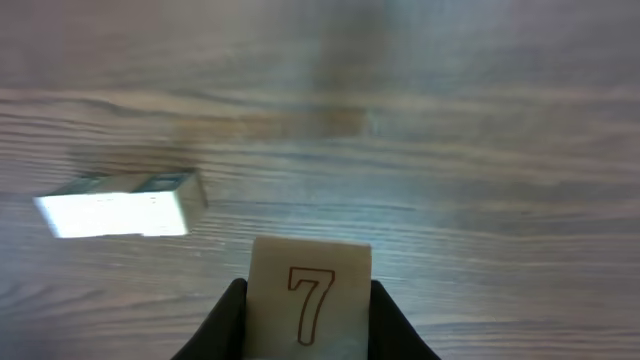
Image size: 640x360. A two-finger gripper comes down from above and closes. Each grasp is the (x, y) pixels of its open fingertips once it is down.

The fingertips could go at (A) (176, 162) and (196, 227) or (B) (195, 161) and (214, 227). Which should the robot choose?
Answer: A

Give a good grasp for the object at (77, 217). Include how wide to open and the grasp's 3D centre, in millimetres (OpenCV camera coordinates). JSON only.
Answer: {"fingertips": [[141, 145], [170, 241]], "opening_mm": 72, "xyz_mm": [-107, 12, 216]}

